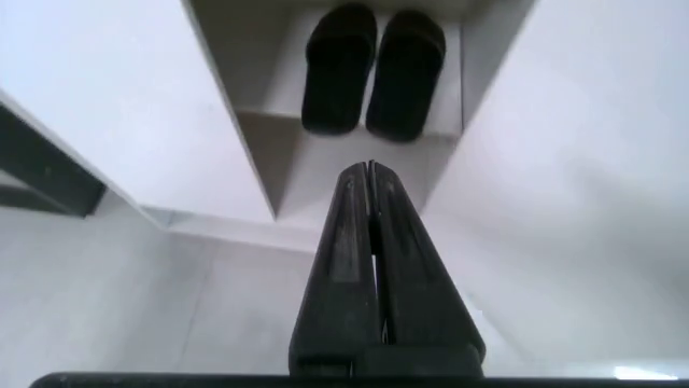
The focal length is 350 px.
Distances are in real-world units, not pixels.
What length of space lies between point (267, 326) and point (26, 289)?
22.25 inches

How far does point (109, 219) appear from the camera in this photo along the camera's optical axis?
2.816 feet

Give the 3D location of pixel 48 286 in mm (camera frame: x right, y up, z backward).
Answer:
(-663, -215, -794)

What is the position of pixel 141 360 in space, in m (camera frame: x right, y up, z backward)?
(-0.407, -0.345, -0.713)

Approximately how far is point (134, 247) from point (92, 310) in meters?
0.155

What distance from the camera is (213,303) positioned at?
75.8cm

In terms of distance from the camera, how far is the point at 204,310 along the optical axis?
0.752m

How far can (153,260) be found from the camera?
80.7 cm

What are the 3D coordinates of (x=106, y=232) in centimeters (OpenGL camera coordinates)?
(-56.7, -9.8, -84.6)

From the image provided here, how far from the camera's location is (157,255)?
811mm

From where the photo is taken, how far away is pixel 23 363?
719 millimetres

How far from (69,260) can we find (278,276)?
501mm

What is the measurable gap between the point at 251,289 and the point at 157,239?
0.877 feet

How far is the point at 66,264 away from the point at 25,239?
0.138 meters

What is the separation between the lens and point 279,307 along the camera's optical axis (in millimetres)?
748

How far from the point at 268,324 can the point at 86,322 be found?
1.303 ft

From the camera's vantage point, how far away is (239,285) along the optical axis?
76.4 cm

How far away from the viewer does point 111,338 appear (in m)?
0.734
